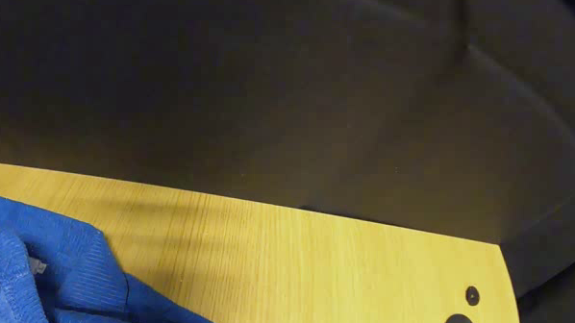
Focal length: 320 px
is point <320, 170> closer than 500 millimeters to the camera yes
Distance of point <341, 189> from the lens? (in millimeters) 283 millimeters
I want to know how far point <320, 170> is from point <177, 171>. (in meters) 0.127 meters
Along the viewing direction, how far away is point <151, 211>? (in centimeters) 25.6 centimeters
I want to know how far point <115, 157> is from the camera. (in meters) 0.245 meters
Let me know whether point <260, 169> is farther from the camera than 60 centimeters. no
